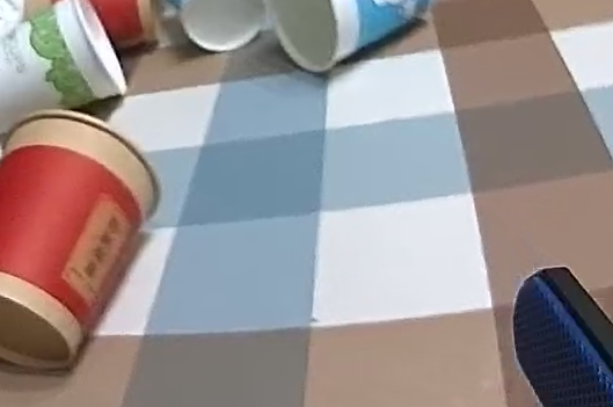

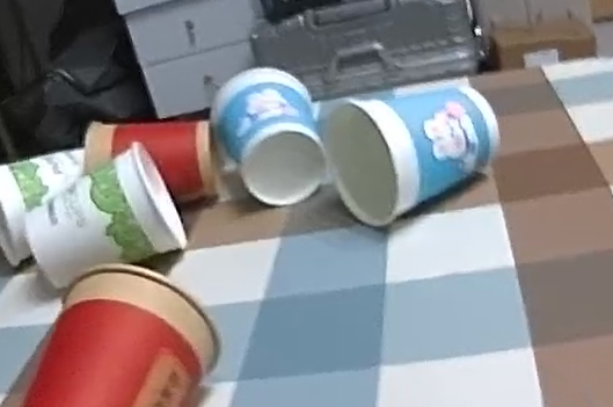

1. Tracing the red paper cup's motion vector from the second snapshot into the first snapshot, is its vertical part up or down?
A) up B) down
A)
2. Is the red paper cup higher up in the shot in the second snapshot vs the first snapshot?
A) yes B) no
B)
